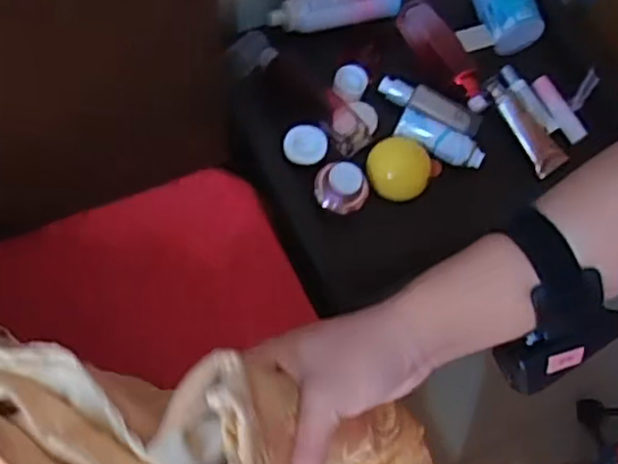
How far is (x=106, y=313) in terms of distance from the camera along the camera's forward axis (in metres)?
0.655

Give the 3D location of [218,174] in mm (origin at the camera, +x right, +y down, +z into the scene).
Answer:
(-94, -56, 689)

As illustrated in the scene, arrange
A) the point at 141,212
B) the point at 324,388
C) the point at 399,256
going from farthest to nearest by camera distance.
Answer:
the point at 399,256 > the point at 141,212 > the point at 324,388

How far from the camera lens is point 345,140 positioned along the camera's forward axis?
74.6cm

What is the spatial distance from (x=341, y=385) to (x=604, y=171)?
17.7 cm

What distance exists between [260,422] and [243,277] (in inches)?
15.83

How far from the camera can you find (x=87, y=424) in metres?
0.345

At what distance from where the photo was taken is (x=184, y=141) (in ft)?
2.158

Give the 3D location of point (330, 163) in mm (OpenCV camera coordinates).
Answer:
(22, -71, 743)

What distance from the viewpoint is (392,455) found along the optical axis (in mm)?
550

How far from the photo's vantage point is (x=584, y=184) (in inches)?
14.20

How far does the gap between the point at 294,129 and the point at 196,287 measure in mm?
204

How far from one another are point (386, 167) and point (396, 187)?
25 millimetres

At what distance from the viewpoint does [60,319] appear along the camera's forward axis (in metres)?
0.640

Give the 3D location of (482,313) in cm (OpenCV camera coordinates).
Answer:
(9.2, 4.5, 35.4)

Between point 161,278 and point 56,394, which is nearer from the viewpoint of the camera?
point 56,394

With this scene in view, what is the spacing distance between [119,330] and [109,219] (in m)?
0.112

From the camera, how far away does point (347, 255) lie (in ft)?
2.404

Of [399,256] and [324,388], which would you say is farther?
[399,256]

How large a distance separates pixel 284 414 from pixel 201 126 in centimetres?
40.2

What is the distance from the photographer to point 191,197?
2.236 feet

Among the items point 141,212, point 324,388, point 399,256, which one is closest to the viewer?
point 324,388

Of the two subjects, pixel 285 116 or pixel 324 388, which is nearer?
pixel 324 388
